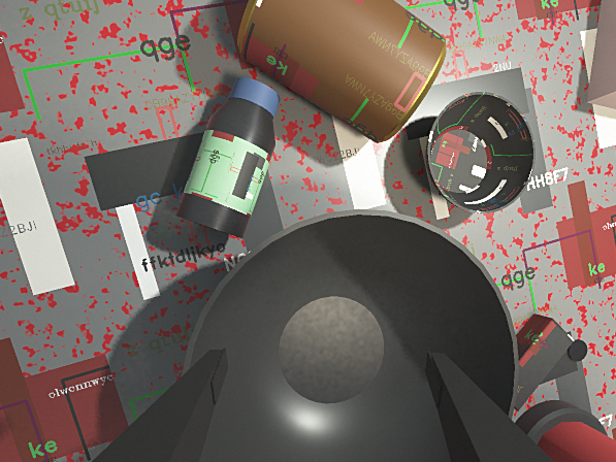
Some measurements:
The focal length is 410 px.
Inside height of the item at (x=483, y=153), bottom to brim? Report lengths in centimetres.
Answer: 3 cm
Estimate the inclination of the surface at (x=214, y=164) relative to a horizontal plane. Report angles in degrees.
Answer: 23°
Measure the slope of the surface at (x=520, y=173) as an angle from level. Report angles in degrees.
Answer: 68°
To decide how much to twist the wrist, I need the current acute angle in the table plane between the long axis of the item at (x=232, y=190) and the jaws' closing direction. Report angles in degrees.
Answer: 71°
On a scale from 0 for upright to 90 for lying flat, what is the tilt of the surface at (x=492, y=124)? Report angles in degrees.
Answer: 30°
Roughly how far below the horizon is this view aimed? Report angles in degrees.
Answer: 79°
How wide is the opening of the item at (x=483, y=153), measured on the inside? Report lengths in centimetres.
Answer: 8 cm
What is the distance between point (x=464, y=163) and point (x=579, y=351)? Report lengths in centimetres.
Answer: 19 cm
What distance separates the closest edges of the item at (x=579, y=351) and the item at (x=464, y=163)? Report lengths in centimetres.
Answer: 15 cm
